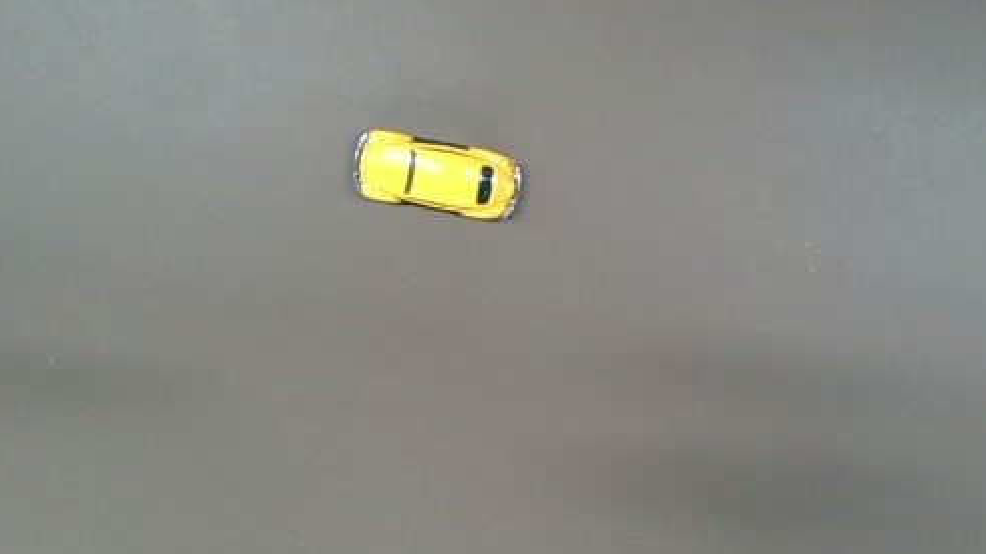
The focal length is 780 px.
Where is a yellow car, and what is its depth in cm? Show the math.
Pixel: (402, 168)
Edge pixels: (353, 161), (518, 188)
Apparent size = √((518 − 353)² + (188 − 161)²) = 167 px
True size ≈ 11.2 cm
Depth = focal length × true size ÷ apparent size = 780 × 11.2 ÷ 167 = 52.3 cm
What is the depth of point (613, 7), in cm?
53.3
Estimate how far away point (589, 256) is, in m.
0.56
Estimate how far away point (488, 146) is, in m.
0.55
